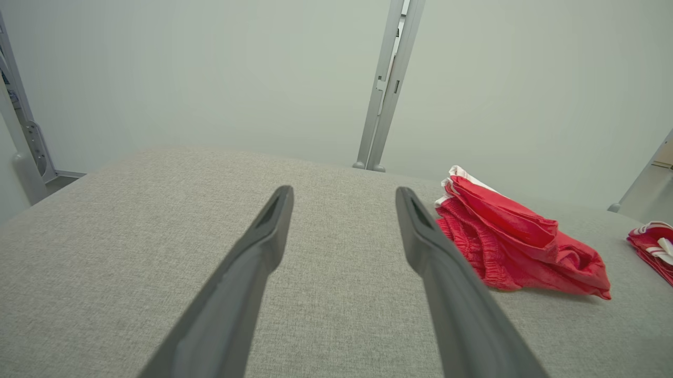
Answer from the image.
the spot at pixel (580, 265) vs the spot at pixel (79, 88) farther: the spot at pixel (79, 88)
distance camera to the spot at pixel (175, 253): 24.2 centimetres
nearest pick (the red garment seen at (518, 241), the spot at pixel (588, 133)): the red garment seen at (518, 241)
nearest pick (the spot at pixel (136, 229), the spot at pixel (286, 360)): the spot at pixel (286, 360)
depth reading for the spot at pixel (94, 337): 17.2 centimetres
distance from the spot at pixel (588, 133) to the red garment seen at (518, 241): 83.5 centimetres
